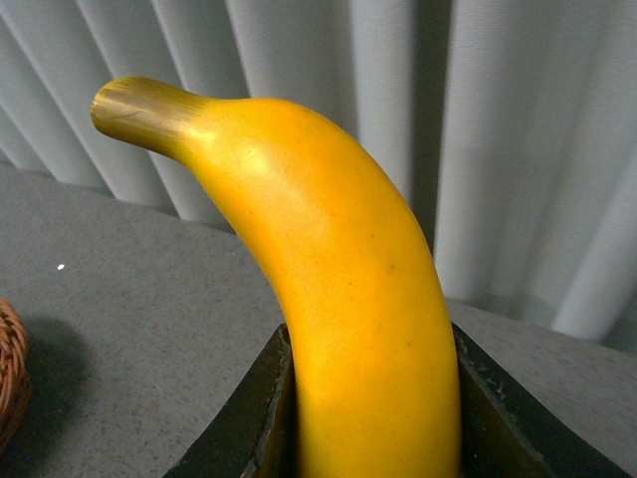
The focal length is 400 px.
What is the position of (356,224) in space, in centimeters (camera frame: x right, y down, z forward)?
(0.7, -0.4, 7.5)

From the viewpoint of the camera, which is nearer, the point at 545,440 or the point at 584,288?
the point at 545,440

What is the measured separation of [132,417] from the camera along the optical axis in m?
0.345

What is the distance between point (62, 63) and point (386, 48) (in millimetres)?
400

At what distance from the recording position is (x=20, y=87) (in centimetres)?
53.7

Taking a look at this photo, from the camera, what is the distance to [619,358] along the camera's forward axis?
32.1 cm

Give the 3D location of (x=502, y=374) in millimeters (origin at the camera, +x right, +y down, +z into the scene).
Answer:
(34, 25, 74)

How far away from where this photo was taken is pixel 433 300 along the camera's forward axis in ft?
0.249

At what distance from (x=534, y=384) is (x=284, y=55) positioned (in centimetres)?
33.5

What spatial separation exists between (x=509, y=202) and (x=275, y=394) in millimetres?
309

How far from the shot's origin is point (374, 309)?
71 millimetres

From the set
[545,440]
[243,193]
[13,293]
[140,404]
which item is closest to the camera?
[545,440]

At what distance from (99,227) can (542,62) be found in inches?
22.35

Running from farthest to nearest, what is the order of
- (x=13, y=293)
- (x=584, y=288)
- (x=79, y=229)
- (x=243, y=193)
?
(x=79, y=229) → (x=13, y=293) → (x=584, y=288) → (x=243, y=193)

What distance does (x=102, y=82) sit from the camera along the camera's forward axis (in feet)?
1.515

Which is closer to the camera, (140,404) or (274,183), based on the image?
(274,183)

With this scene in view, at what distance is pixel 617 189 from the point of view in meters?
0.269

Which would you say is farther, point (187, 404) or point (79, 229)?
point (79, 229)

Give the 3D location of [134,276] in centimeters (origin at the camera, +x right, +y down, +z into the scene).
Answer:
(-22.4, 3.9, 48.0)

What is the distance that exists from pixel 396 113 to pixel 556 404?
25.4 centimetres

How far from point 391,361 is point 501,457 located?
0.078ft

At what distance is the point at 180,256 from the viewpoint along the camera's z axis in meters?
0.495

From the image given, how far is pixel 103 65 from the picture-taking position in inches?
17.60
